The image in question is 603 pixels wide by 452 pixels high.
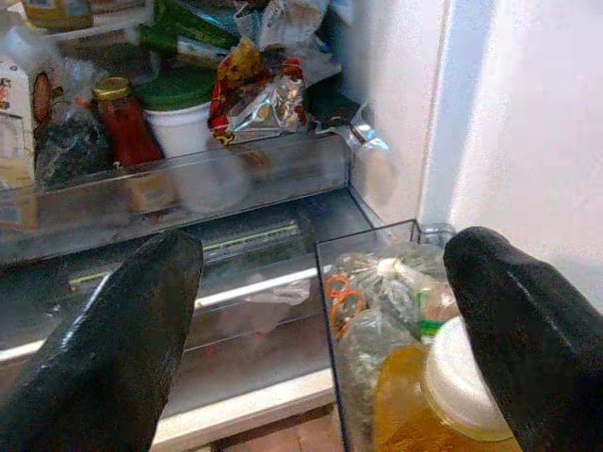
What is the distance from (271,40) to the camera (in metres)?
0.402

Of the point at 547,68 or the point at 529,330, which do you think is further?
the point at 547,68

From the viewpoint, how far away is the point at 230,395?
566 mm

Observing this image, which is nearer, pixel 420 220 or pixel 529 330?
pixel 529 330

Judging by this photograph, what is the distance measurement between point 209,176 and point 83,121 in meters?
0.139

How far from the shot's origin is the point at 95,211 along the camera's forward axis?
1.445ft

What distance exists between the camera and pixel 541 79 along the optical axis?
6.73 inches

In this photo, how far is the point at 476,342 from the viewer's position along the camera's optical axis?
88 millimetres

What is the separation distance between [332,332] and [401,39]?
23.1cm

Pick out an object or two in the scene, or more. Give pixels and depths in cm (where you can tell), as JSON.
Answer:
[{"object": "bottom door bin", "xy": [332, 282], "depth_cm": 27.2}, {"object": "orange juice bottle", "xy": [424, 414]}]

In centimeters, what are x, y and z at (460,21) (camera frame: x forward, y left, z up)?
(21.8, -9.2, 11.4)

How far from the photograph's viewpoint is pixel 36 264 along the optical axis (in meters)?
0.473

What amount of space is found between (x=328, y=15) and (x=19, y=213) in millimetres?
401

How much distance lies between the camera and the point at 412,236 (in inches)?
11.38

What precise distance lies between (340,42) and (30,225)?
1.320 feet

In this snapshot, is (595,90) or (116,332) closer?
(116,332)

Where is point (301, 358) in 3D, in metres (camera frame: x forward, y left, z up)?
(0.549, -0.002, -0.198)

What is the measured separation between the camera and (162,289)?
74 mm
